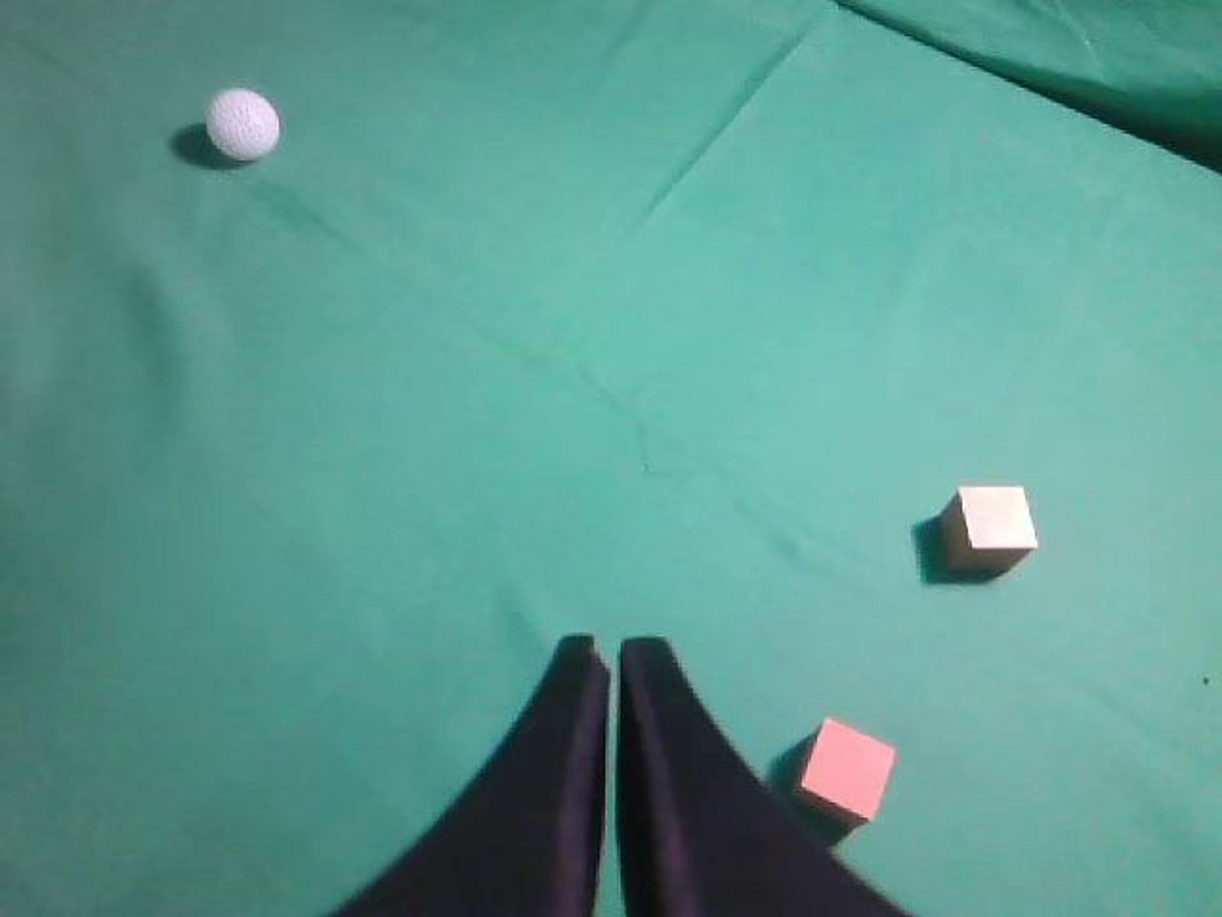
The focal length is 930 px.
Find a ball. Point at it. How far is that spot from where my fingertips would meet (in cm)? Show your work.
Where the fingertips would meet: at (606, 620), depth: about 12.1 cm
Ball: at (243, 123), depth: about 57.3 cm
Ahead = object depth - fingertip depth = 57.3 - 12.1 = 45.2 cm
Right of the fingertips: about -22.5 cm
Down from the fingertips: about -20.8 cm
Total distance = sqrt(ahead^2 + right^2 + down^2) = sqrt(45.2^2 + (-22.5)^2 + (-20.8)^2) = 54.6 cm
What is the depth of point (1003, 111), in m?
0.611
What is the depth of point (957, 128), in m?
0.603
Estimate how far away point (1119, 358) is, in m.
0.512
